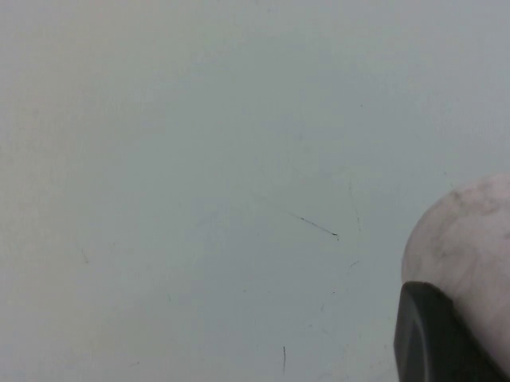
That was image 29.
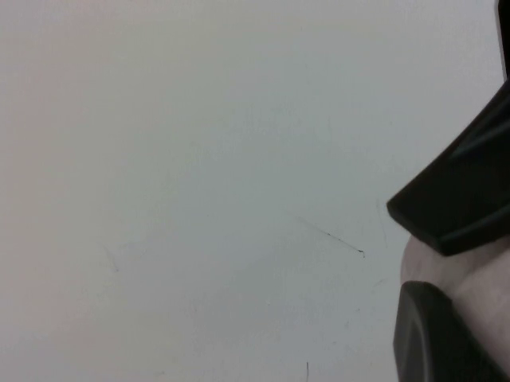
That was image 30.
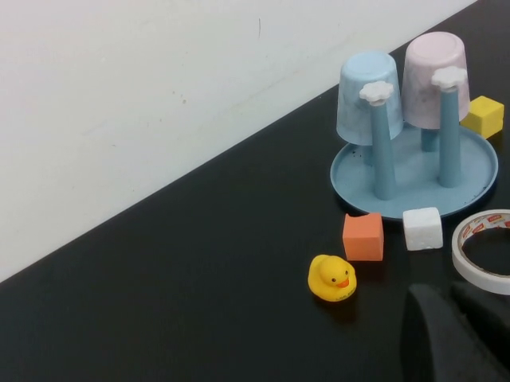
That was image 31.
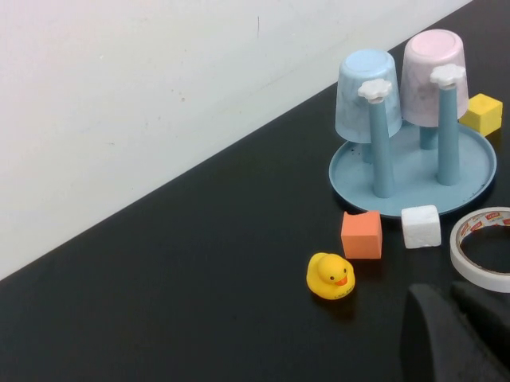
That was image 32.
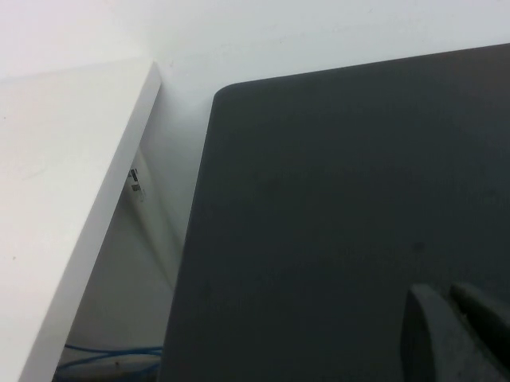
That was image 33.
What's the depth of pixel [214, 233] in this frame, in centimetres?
Looks like 41.9cm.
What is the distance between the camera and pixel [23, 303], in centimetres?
The depth is 35.3cm.
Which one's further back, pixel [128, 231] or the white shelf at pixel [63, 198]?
Pixel [128, 231] is farther.
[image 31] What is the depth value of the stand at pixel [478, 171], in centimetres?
Roughly 60.3cm from the viewpoint.
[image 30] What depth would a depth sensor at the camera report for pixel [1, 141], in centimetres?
Roughly 35.7cm.
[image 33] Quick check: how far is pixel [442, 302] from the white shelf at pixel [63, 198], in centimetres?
39.3cm
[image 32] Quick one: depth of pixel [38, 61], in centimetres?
57.1cm from the camera.
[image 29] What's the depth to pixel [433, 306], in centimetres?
9.9cm from the camera.
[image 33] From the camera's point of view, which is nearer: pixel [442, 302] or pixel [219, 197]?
Going with pixel [442, 302].
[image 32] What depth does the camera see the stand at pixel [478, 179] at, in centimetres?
58.8cm.
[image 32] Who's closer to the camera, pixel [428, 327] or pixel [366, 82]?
Looks like pixel [428, 327].
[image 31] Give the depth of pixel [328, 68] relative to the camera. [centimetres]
Roughly 85.2cm from the viewpoint.
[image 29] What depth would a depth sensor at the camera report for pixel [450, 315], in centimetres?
Its depth is about 9.6cm.
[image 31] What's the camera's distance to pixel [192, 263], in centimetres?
It's about 59.8cm away.
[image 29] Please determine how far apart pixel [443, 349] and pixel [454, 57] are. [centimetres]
Roughly 24.7cm in a straight line.
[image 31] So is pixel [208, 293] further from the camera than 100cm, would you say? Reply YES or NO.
NO
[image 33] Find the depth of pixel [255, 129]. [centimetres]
It's about 51.8cm away.
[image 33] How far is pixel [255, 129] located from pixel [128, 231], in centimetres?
Somewhere around 29.1cm.
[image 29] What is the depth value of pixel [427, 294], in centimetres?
The camera is 10.5cm from pixel [427, 294].
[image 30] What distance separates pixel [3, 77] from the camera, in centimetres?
Somewhere near 35.4cm.
